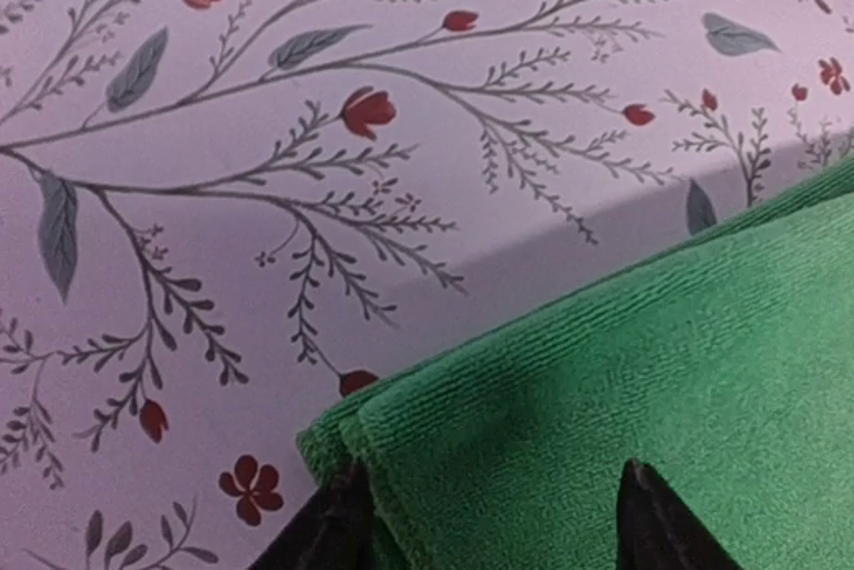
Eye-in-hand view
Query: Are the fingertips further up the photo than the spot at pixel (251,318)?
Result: No.
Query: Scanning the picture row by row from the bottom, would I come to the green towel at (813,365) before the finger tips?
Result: No.
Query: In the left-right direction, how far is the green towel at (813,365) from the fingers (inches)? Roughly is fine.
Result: Approximately 3 inches to the right.
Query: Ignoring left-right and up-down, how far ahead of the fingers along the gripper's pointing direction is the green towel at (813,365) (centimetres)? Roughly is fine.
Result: Approx. 4 centimetres.
